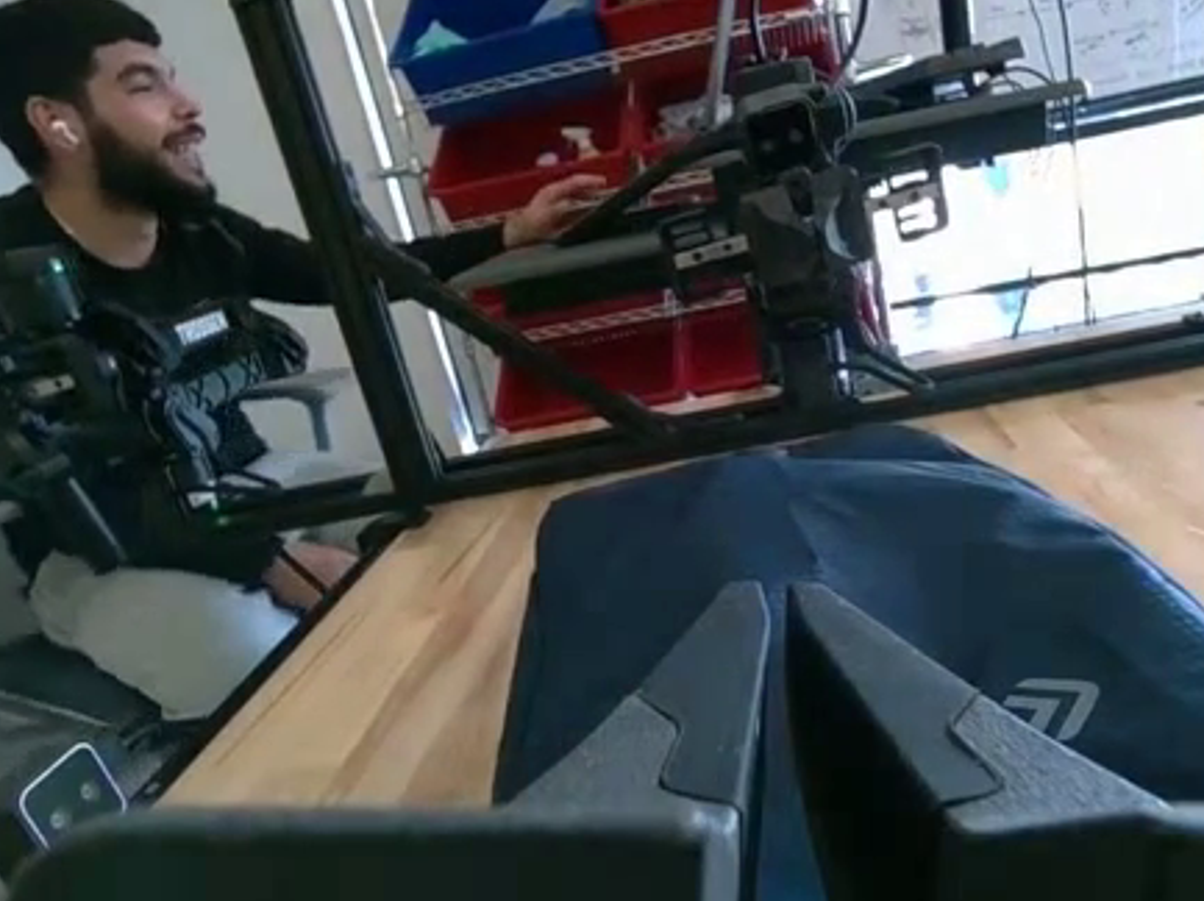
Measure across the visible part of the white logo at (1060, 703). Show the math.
Physical size ≈ 1.8 cm
Edges: (1024, 682), (1086, 719)
Size in pixels = √((1086 − 1024)² + (719 − 682)²) = 72 px
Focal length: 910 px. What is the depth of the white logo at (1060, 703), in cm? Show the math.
Depth = focal length × physical size / size in pixels = 910 × 1.8 / 72 = 22.8 cm
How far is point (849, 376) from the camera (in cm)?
76.6
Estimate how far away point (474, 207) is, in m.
2.522
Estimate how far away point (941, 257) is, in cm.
325.3
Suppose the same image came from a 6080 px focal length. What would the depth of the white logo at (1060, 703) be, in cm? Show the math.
Depth = focal length × physical size / size in pixels = 6080 × 1.8 / 72 = 152.0 cm
